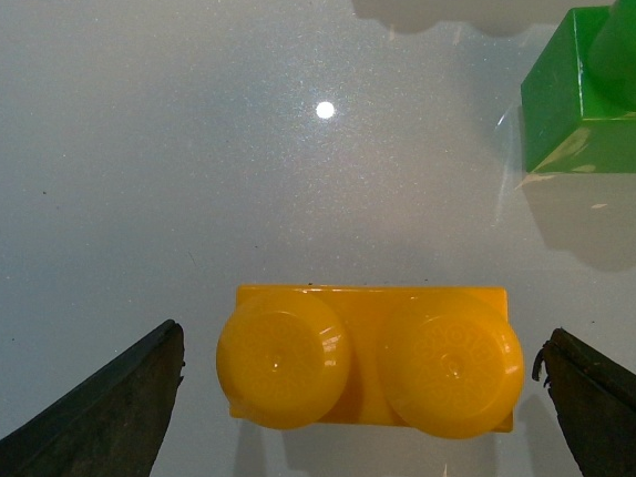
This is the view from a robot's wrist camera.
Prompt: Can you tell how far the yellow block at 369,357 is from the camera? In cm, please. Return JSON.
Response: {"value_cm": 9.1}

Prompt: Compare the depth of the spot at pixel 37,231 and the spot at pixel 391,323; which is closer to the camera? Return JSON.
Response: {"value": "spot at pixel 391,323"}

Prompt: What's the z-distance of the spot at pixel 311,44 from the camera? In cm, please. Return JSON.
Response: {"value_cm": 16.2}

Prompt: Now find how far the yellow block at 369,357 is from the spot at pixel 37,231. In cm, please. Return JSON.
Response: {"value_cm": 13.5}

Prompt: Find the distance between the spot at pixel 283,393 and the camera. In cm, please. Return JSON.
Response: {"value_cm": 7.7}

